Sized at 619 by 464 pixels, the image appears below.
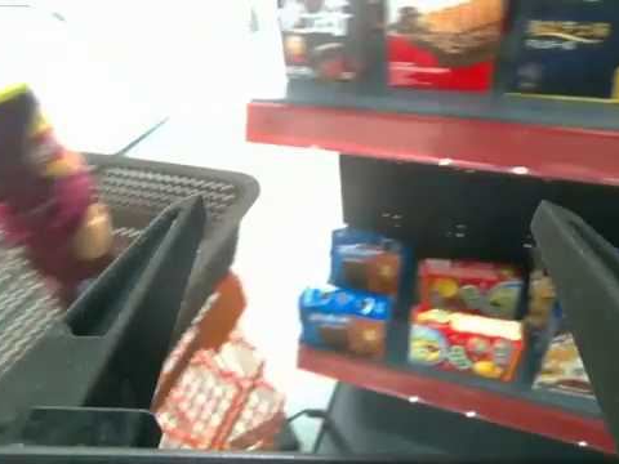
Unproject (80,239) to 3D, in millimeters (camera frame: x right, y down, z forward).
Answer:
(-170, 5, 328)

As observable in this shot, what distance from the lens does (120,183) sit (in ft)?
1.423

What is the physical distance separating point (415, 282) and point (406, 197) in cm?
14.1

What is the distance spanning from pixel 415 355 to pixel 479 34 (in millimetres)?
418

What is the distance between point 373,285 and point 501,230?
0.687 feet

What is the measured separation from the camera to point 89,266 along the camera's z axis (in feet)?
1.125

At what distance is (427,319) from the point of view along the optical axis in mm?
565

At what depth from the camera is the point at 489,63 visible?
361mm

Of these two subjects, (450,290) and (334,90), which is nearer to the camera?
(334,90)

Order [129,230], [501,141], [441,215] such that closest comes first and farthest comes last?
1. [501,141]
2. [129,230]
3. [441,215]

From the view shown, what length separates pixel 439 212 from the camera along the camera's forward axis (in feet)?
2.036

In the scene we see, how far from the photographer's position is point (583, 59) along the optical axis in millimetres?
334

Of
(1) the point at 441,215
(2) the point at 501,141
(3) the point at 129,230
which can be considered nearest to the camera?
(2) the point at 501,141

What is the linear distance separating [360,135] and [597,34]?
204 mm

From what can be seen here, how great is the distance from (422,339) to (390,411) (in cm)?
44.6

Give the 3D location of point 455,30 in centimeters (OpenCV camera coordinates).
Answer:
(12.6, -17.3, 35.5)

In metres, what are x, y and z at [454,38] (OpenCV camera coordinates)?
(0.127, -0.169, 0.360)

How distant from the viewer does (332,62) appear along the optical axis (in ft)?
1.342

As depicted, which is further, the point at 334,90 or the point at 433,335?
the point at 433,335

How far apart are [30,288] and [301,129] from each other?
0.314 meters

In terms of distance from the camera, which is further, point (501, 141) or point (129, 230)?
point (129, 230)

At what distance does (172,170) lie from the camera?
1.351 ft

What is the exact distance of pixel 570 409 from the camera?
20.64 inches
